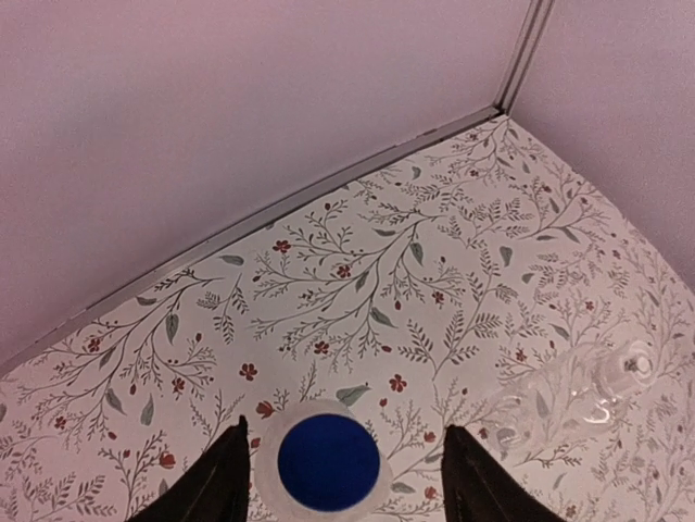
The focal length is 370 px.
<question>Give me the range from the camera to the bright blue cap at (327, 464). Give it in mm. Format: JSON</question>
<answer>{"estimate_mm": 95}</answer>
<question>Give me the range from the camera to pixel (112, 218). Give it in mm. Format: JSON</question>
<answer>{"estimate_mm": 306}</answer>
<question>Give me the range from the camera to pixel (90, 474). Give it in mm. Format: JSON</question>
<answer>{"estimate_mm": 253}</answer>
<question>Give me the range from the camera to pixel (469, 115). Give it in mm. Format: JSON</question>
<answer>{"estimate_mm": 610}</answer>
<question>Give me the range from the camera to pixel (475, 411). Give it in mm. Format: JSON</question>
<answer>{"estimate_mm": 326}</answer>
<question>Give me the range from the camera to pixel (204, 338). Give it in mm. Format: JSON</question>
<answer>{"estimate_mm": 345}</answer>
